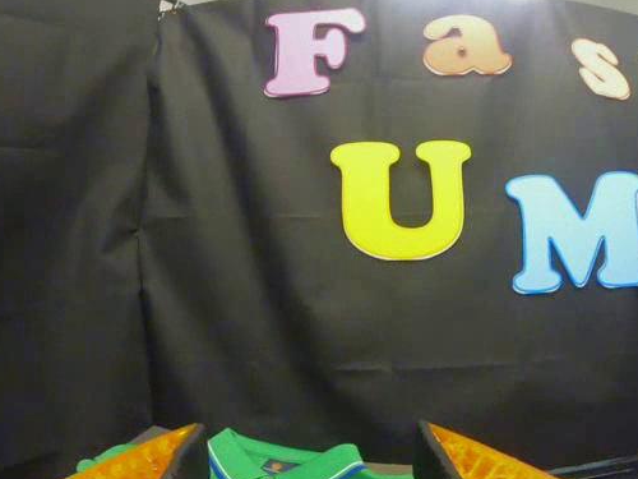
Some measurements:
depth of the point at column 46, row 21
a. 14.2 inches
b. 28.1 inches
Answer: b
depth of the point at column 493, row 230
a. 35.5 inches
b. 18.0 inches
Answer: a
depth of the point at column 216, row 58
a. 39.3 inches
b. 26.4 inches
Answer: a
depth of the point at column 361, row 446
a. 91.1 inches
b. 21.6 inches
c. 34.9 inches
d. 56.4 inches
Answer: c
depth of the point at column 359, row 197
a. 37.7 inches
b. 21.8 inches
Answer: a
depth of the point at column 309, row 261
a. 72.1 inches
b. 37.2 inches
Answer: b
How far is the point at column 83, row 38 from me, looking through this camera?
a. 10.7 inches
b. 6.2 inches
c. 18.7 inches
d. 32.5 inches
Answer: d
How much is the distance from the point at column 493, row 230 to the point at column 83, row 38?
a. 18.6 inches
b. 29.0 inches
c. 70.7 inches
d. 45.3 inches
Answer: d
